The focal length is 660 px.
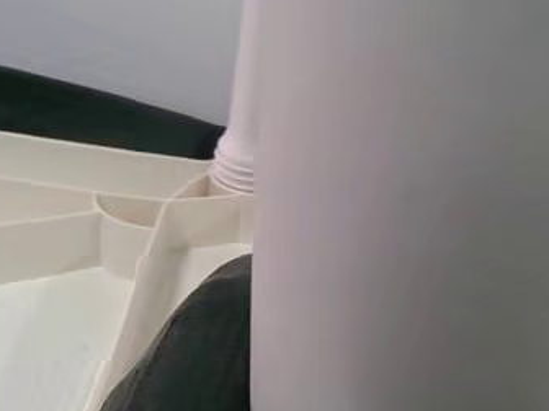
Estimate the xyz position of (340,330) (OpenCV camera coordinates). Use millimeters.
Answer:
(5, 10, 52)

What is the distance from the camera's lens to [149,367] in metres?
0.064

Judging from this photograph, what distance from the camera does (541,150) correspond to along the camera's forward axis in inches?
1.92

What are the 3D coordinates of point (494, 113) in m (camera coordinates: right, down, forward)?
(0.017, -0.007, 0.048)

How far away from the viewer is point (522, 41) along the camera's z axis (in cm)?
4.6

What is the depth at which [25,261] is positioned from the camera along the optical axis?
353 millimetres

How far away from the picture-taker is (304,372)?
54 millimetres

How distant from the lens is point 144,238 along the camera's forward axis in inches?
14.15

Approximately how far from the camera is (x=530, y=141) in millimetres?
49

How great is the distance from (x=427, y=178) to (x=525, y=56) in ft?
0.039

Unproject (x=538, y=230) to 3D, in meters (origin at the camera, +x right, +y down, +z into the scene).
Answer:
(0.021, 0.002, 0.051)

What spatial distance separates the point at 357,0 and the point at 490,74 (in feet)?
0.038

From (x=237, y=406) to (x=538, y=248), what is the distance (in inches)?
1.18

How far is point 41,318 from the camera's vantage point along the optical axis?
33.9 cm

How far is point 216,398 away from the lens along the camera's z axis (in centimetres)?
6.0
